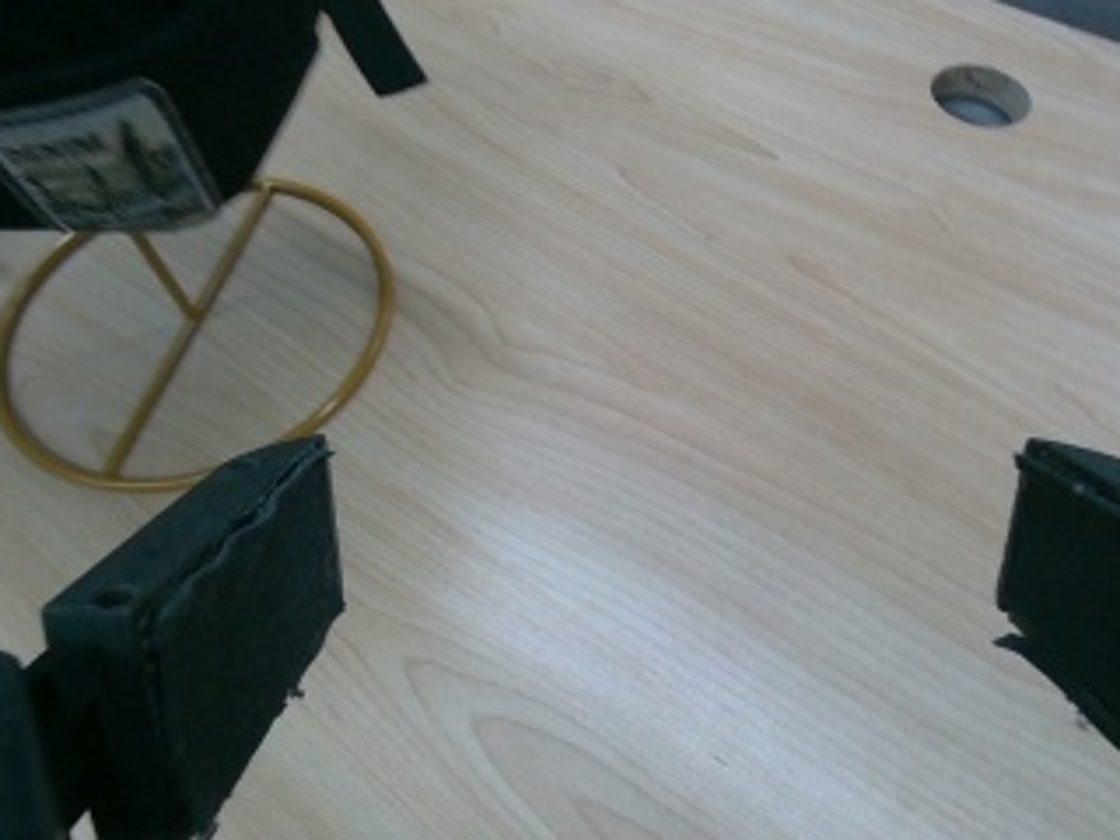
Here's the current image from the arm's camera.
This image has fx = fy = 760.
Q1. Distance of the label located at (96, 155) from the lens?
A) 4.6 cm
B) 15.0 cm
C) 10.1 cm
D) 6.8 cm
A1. B)

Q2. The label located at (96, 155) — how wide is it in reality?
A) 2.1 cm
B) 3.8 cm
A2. B)

